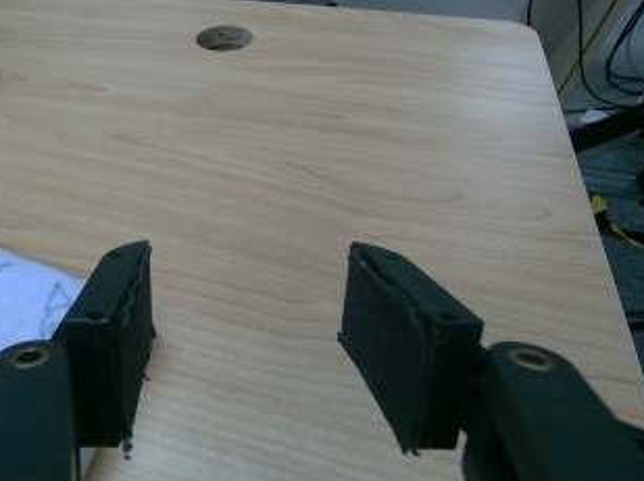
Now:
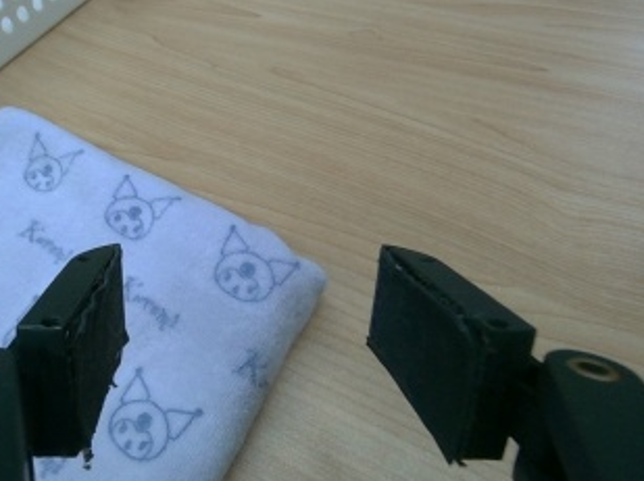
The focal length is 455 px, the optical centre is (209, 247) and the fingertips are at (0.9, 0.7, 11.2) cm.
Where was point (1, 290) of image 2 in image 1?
out of view
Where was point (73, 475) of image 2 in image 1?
out of view
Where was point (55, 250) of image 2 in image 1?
out of view
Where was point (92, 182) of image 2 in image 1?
out of view
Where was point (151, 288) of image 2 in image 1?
out of view
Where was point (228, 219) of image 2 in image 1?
[53, 277]
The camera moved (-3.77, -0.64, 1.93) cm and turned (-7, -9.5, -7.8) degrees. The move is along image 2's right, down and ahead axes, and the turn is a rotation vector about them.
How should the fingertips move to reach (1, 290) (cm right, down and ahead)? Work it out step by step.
Same point in image 1: out of view, so can't triangulate
Estimated depth: about 17.3 cm
Right of the camera = (x - centre x) * depth / focal length = (1 - 209) * 17.3 / 455 = -7.9 cm
Down from the camera = (y - centre y) * depth / focal length = (290 - 247) * 17.3 / 455 = 1.6 cm
From the fingertips = (right, down, depth) - fingertips = (-7.9, 1.6, 17.3) - (0.9, 0.7, 11.2) = (-8.8, 0.9, 6.1) cm
If I closed now, would that point be between the fingertips? no
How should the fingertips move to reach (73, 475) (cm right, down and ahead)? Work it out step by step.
Same point in image 1: out of view, so can't triangulate
Estimated depth: about 13.2 cm
Right of the camera = (x - centre x) * depth / focal length = (73 - 209) * 13.2 / 455 = -3.9 cm
Down from the camera = (y - centre y) * depth / focal length = (475 - 247) * 13.2 / 455 = 6.6 cm
From the fingertips = (right, down, depth) - fingertips = (-3.9, 6.6, 13.2) - (0.9, 0.7, 11.2) = (-4.8, 5.9, 2.0) cm
If I closed now, would that point be between the fingertips? no
